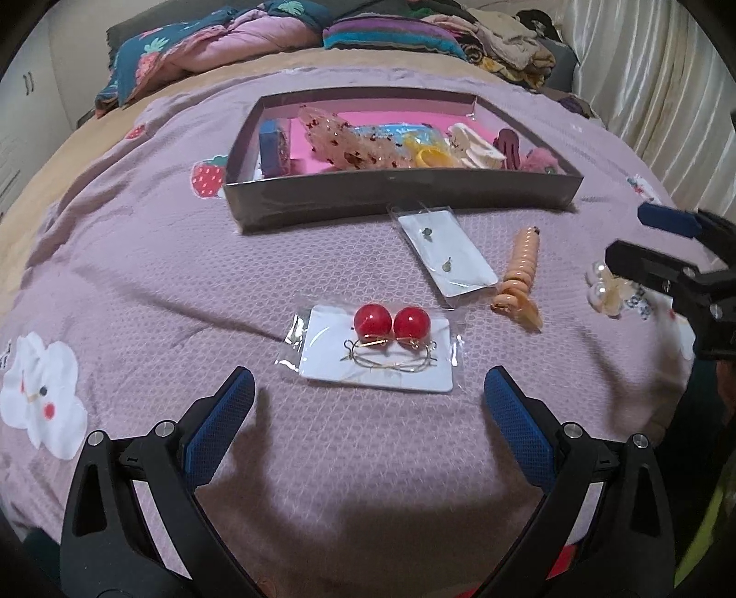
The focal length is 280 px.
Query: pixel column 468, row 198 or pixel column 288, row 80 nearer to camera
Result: pixel column 468, row 198
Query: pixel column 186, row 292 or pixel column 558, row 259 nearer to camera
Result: pixel column 186, row 292
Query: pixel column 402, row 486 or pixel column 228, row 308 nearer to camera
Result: pixel column 402, row 486
